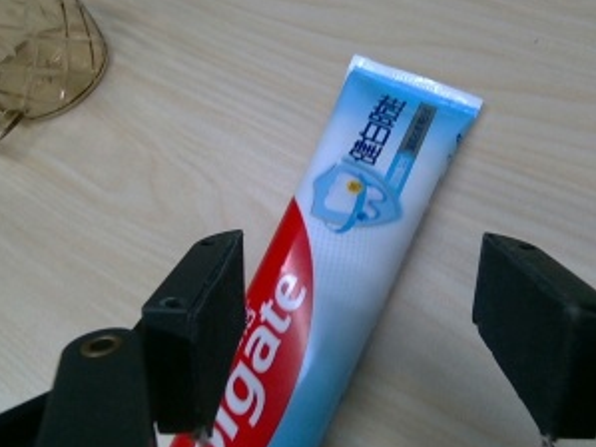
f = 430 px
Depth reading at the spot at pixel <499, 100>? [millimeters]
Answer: Somewhere near 184 mm.
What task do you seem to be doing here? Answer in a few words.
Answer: Probably picking up the toothpaste tube
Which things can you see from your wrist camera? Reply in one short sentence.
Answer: I can see a Colgate toothpaste tube, part of an amber glass item, a pale wood-grain surface and my black gripper fingers.
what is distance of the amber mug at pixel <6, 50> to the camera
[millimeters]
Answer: The amber mug at pixel <6, 50> sits about 193 mm away.
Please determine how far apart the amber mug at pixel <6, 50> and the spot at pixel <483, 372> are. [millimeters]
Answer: They're about 232 mm apart.
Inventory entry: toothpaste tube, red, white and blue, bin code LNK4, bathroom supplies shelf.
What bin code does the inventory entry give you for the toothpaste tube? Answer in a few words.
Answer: Bin code LNK4
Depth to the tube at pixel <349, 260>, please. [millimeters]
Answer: 140 mm.
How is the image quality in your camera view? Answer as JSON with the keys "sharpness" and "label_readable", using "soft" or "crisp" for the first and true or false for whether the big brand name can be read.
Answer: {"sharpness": "soft", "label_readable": true}
